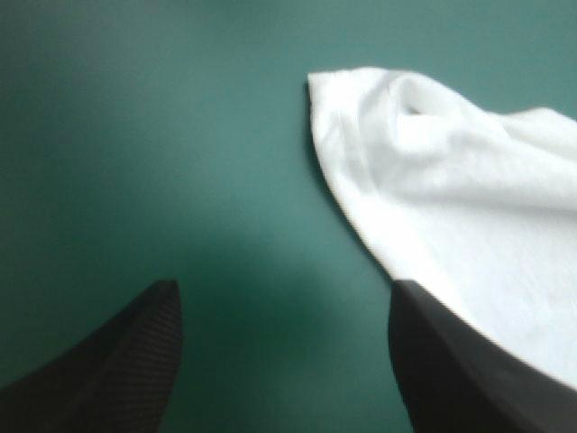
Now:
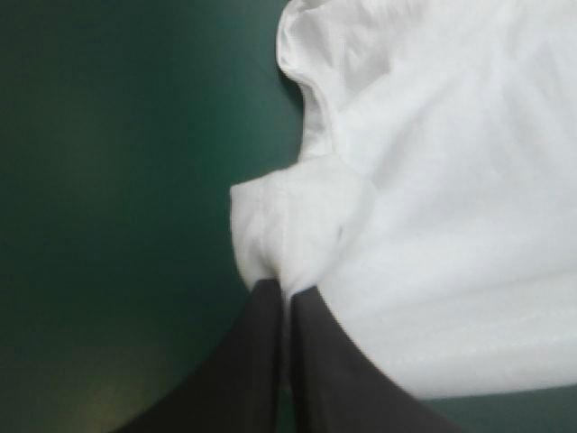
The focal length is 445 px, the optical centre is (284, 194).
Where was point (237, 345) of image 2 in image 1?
on the gripper
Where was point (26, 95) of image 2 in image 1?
out of view
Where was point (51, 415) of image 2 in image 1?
out of view
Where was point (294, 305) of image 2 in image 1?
on the gripper
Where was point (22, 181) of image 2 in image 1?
out of view
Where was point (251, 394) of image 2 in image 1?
on the gripper
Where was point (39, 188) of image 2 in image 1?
out of view
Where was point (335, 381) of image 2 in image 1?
on the gripper
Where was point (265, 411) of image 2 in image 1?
on the gripper
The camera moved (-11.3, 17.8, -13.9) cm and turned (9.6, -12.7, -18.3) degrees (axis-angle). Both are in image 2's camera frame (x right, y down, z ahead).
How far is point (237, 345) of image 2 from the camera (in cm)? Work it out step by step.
Match in image 1: it moves with the camera, so can't triangulate
Depth ≈ 8.4 cm
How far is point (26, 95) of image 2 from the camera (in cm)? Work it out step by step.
Match in image 1: out of view, so can't triangulate
Depth ≈ 34.3 cm
